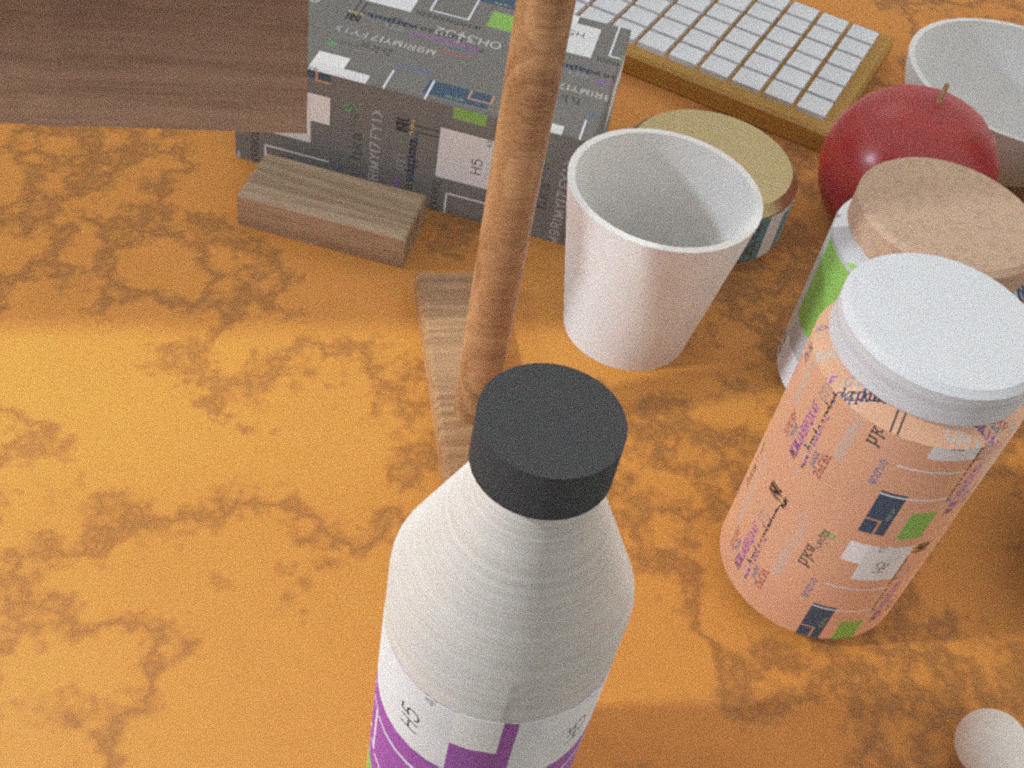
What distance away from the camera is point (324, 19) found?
1.747 ft

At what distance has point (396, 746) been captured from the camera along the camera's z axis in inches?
11.34

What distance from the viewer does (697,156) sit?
1.572 feet

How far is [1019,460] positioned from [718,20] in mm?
323

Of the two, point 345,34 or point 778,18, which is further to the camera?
point 778,18

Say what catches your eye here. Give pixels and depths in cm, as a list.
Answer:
- jar [876, 442]: 33.4 cm
- block [332, 210]: 50.6 cm

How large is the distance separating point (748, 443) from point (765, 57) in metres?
0.282

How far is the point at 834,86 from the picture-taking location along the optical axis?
640mm

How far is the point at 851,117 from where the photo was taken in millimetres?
539

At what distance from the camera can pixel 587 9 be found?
659mm

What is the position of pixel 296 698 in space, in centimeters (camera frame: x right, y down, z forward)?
(-6.9, 10.0, 36.8)

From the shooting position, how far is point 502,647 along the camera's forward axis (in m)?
0.241

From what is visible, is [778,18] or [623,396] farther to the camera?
[778,18]

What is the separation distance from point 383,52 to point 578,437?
13.61 inches

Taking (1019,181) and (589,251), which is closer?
(589,251)

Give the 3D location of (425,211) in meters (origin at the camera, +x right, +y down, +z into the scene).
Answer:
(-0.040, -0.079, 0.530)

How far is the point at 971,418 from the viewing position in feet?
1.060

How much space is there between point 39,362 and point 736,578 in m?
0.277
